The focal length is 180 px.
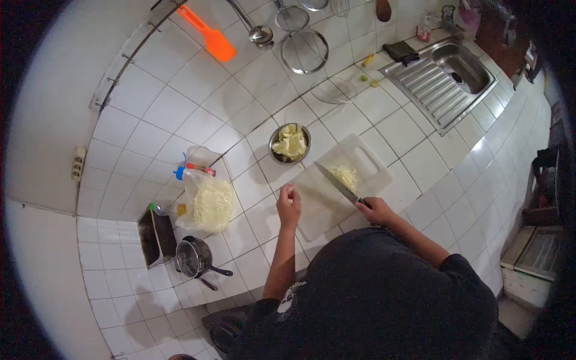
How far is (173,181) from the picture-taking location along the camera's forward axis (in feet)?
2.48

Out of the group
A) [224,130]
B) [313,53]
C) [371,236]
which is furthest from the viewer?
[224,130]

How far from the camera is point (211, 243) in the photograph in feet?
2.64

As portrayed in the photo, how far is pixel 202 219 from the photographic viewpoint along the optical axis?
0.72m

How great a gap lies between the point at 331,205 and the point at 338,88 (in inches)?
19.09

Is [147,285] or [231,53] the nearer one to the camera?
[231,53]

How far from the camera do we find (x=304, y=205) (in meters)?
0.63

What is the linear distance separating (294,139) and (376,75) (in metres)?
0.48

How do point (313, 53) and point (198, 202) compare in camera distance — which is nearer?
point (313, 53)

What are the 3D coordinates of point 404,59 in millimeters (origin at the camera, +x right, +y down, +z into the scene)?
(556, -593, 588)

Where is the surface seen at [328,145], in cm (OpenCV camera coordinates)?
(15.2, -14.8, 66.8)

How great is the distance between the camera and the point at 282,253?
520 mm

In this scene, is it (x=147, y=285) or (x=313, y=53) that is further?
(x=147, y=285)

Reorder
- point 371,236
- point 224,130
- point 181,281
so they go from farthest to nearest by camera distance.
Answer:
point 181,281
point 224,130
point 371,236

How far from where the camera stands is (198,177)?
2.171 feet

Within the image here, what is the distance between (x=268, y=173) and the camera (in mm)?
743

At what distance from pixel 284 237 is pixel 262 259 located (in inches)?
8.64

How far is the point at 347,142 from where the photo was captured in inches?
25.32

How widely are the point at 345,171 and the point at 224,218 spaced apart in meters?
0.52

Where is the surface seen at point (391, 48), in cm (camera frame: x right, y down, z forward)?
(50.3, -65.5, 60.0)

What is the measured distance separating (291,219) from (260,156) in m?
0.34

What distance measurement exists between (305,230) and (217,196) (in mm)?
376

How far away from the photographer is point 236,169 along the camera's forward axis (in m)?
0.83
